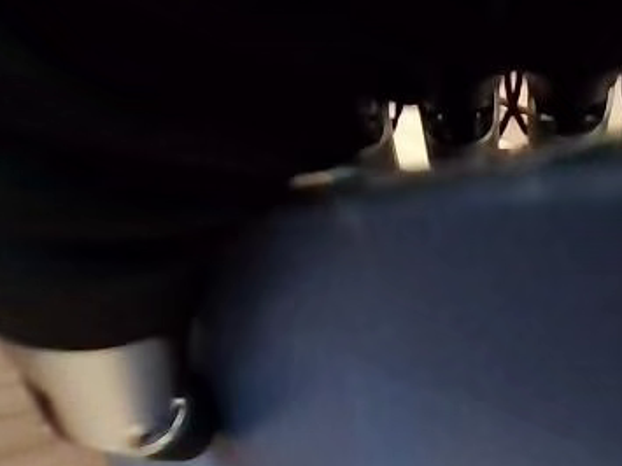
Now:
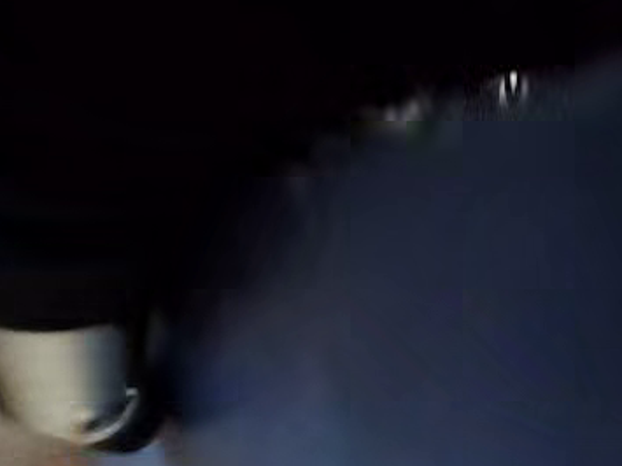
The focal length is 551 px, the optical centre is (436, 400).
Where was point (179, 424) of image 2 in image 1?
on the gripper
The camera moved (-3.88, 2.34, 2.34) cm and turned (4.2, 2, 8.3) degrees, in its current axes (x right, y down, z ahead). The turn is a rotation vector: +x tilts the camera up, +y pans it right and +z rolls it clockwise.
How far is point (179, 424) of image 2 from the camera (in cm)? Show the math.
Match in image 1: it moves with the camera, so can't triangulate
Depth by eye ≈ 10.4 cm
